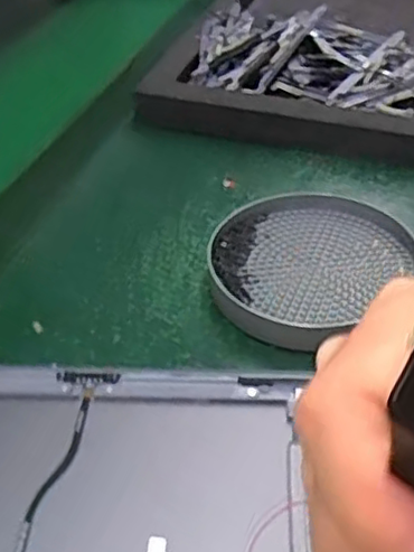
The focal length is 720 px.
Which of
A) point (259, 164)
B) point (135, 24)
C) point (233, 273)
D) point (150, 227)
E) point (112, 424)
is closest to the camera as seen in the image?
point (112, 424)

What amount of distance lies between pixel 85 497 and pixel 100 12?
0.665 metres

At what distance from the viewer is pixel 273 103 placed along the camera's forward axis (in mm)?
509

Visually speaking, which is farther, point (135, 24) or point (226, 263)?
point (135, 24)

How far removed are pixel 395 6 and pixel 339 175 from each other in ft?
1.069

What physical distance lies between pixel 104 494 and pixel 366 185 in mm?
283

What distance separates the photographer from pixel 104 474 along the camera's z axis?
284mm

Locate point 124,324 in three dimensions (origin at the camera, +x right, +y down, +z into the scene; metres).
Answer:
(-0.043, 0.025, 0.380)

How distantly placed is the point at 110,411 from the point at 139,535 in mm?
58

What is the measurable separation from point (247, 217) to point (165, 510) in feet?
0.668

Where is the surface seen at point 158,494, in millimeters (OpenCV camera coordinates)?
(-18, 83, 276)

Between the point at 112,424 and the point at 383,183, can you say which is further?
the point at 383,183

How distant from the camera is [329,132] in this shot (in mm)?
489

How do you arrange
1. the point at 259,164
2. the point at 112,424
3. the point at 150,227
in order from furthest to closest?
the point at 259,164, the point at 150,227, the point at 112,424

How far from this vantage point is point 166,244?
1.416 feet

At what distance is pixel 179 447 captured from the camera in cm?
29.2

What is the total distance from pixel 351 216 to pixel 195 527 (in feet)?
0.746

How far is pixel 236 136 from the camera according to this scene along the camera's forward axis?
1.677 ft

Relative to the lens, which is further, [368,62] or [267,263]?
[368,62]

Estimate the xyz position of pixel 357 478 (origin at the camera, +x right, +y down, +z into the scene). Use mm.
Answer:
(27, 37, 129)

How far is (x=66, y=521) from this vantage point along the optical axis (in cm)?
26.9

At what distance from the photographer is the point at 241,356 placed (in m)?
0.362

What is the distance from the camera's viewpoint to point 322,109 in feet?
1.634
